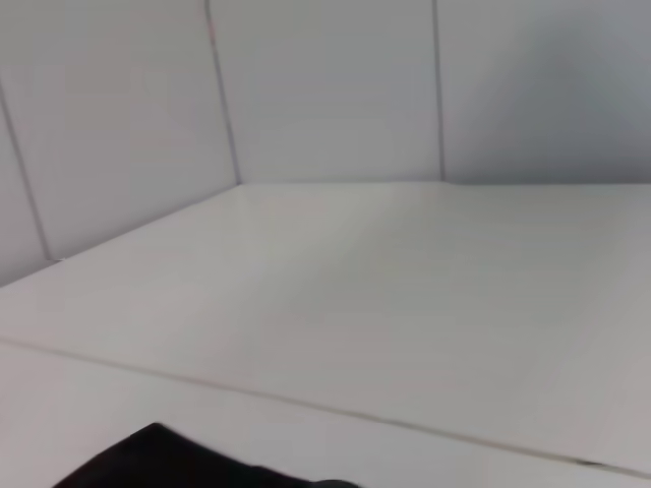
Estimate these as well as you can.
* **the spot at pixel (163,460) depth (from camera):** 392 millimetres.
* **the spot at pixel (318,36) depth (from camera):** 980 millimetres.
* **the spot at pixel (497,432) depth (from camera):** 371 millimetres.
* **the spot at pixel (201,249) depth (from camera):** 825 millimetres.
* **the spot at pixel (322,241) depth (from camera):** 780 millimetres.
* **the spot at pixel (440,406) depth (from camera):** 405 millimetres.
